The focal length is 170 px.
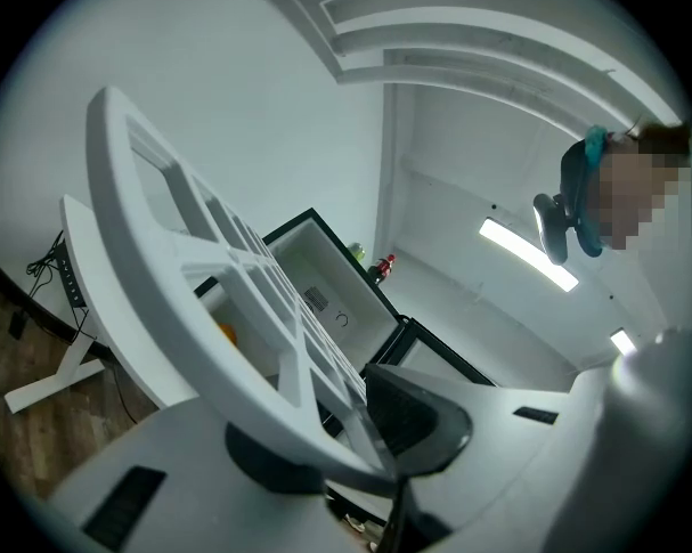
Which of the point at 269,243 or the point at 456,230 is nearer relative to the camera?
the point at 269,243

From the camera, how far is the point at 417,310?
8.040 ft

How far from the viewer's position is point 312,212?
1.357 feet

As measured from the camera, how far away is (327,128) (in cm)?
81.9

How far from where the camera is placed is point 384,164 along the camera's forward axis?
4.969ft

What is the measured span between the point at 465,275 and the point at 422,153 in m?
1.794

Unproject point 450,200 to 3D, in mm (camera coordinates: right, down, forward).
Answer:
(1277, -928, 1809)

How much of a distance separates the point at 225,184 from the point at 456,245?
2.569 meters

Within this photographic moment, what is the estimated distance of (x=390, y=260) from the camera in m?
0.550

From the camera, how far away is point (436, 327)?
7.495 ft

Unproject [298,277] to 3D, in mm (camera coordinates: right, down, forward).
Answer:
(-162, 4, 568)

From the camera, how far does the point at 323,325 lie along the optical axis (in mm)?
570

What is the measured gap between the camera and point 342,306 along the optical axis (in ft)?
1.997

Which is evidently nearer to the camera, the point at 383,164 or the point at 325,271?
the point at 325,271

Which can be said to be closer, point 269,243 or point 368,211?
point 269,243

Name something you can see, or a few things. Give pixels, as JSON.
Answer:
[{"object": "white table leg", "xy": [41, 382]}]

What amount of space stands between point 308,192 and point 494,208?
6.371 ft

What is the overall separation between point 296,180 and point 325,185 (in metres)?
0.247
